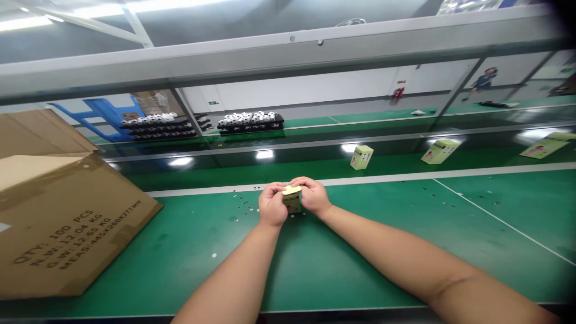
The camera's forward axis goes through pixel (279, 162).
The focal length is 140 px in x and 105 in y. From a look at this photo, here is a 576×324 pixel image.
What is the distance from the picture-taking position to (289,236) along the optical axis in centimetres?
35.5

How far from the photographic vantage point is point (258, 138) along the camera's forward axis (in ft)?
4.133

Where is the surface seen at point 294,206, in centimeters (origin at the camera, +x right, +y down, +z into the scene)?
(4.2, 16.3, 39.2)

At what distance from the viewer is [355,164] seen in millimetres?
583

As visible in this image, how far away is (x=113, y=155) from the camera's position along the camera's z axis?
1.287 metres

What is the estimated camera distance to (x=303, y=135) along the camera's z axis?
125.1cm

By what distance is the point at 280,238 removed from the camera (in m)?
0.359

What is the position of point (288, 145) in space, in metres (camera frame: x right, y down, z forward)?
(0.068, -0.161, 1.011)

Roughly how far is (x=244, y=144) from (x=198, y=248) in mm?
1081

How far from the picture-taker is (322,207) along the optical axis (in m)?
0.320

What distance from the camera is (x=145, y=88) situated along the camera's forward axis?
81.9cm

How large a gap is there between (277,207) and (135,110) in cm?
175.1

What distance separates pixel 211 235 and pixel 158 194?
0.357 metres

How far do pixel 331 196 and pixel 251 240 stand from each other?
12.21 inches

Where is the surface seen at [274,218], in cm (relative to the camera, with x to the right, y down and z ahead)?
(-1.1, 16.0, 30.3)

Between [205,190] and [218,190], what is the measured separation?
0.191 ft

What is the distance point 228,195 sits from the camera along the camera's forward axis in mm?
518

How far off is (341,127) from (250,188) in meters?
1.101
